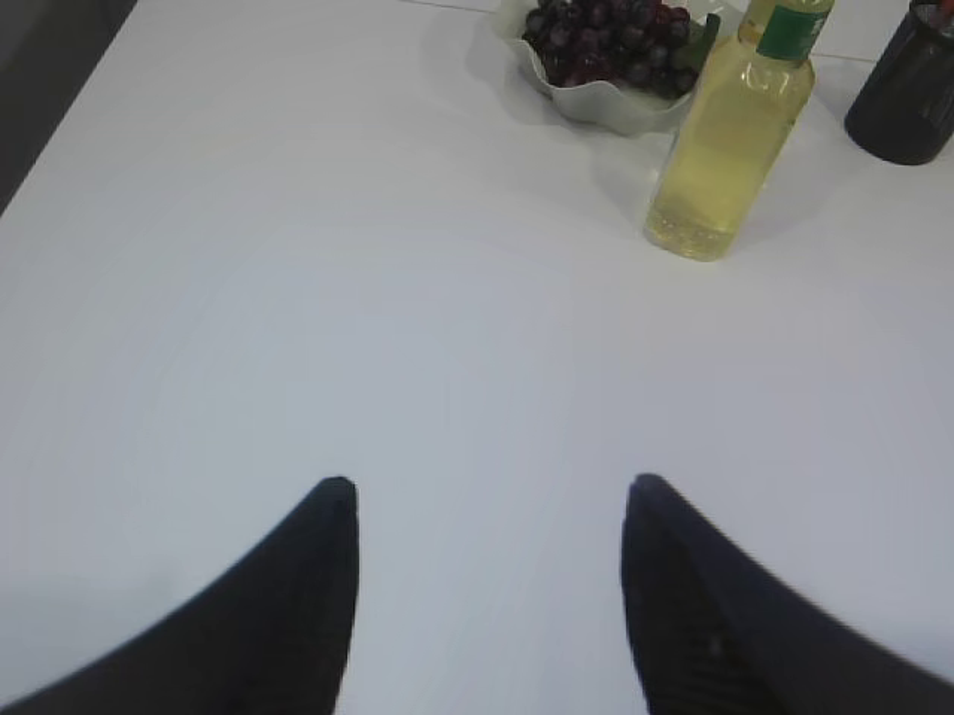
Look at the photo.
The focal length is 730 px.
Need the left-right offset of the bottle at 756,81 wrt the fingertips. Round it.
15 cm to the right

Robot self-check: advance 80 cm in gripper direction; still short of the bottle at 756,81?
nope

in gripper frame, up/down to the bottle at 756,81? Round it.
6 cm up

